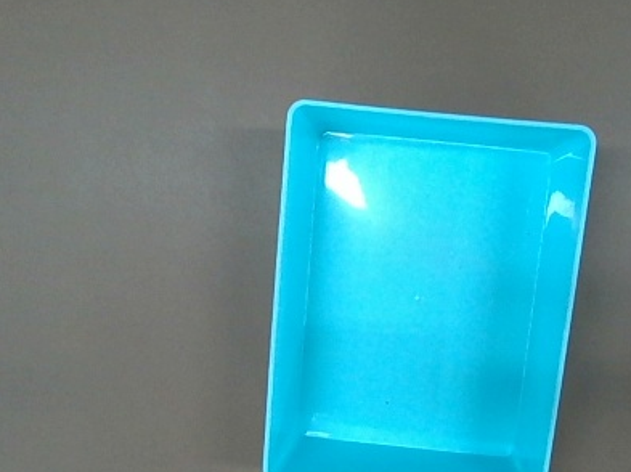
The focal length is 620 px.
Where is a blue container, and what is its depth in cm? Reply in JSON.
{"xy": [432, 228], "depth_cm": 59.6}
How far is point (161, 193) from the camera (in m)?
0.60
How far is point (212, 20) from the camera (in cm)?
57.2
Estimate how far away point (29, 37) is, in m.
0.58
